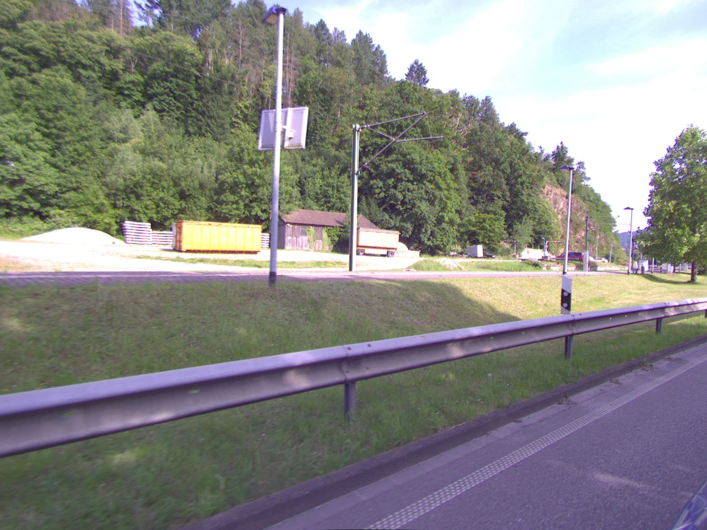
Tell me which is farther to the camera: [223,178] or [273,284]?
[223,178]

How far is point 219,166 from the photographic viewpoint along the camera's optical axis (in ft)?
231

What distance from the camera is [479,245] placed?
77007mm

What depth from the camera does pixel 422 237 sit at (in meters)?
74.0

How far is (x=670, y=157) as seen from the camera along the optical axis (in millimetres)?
35462

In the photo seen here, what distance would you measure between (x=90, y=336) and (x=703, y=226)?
40.2m

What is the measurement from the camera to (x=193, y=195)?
6180cm

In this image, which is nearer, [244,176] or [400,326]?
[400,326]

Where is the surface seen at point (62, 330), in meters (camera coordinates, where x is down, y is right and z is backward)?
(0.64, -2.97, -4.62)

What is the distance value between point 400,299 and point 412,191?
69.3m

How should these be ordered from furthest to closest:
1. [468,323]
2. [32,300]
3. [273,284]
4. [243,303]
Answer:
[468,323], [273,284], [243,303], [32,300]

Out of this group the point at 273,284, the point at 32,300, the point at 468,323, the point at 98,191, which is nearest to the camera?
the point at 32,300

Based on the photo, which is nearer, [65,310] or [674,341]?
[65,310]

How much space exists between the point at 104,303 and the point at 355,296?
156 inches

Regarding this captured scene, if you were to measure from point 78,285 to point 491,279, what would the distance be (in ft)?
33.2

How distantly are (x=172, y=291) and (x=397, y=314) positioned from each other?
3.75 meters

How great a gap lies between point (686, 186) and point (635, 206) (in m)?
6.30

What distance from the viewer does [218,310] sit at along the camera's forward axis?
19.6 feet

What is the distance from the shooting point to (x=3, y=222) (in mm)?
52261

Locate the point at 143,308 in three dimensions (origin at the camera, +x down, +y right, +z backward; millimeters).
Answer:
(508, -2526, -5396)

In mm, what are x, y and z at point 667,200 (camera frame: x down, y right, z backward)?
(-4632, 23612, -31998)

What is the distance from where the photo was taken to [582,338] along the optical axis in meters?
7.90

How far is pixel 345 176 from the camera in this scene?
75214 millimetres
